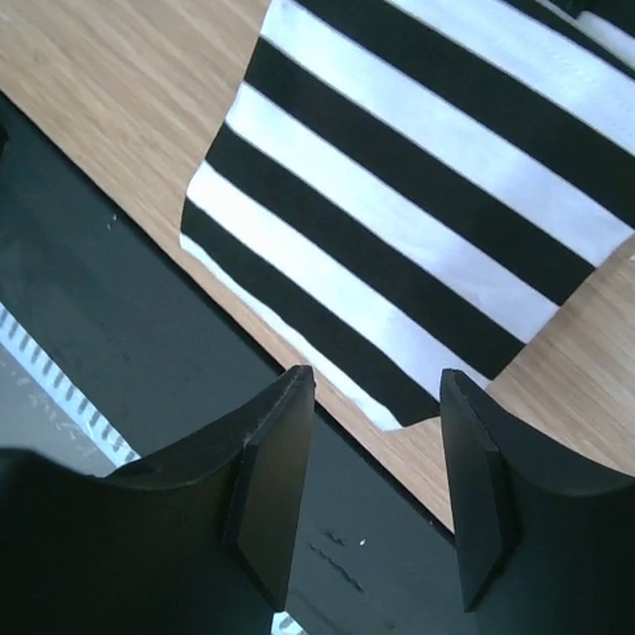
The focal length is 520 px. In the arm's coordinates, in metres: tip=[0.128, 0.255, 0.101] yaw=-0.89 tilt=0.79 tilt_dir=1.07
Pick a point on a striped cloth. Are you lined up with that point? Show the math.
Striped cloth: pixel (426, 166)
Spot straight below the gripper: (435, 337)
Offset right in the image ≈ -0.004 m
Offset up in the image ≈ 0.068 m
Image right, in the arm's axes = (cos(yaw), sin(yaw)) = (cos(-0.89), sin(-0.89)) = (0.629, -0.777)
Image up, in the arm's axes = (-sin(yaw), cos(yaw)) = (0.777, 0.629)
Move = offset right × image right + offset up × image up = -0.004 × (0.629, -0.777) + 0.068 × (0.777, 0.629) = (0.050, 0.046) m
Target = tip + move = (0.128, 0.255) + (0.050, 0.046) = (0.178, 0.301) m
Length of the move = √(0.050² + 0.046²) = 0.068 m
Lined up (within 0.02 m)? 0.068 ≥ 0.02, so no
